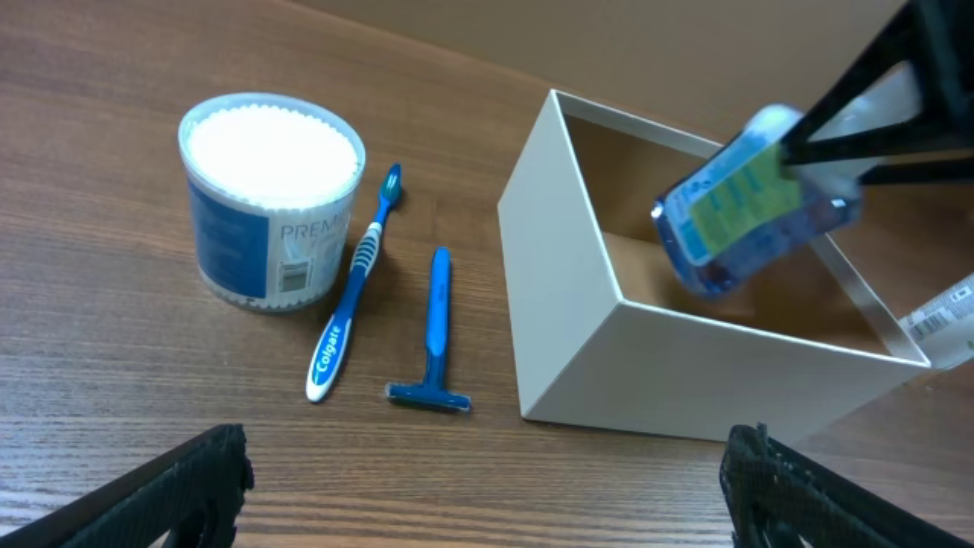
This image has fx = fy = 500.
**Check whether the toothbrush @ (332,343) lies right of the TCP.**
No.

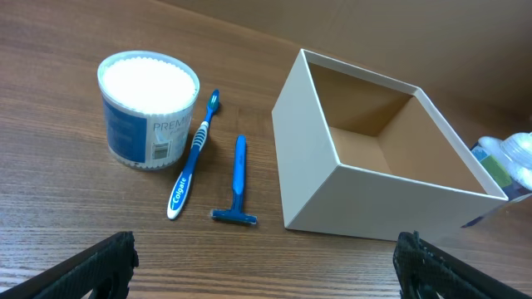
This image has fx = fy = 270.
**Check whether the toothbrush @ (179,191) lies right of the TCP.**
No.

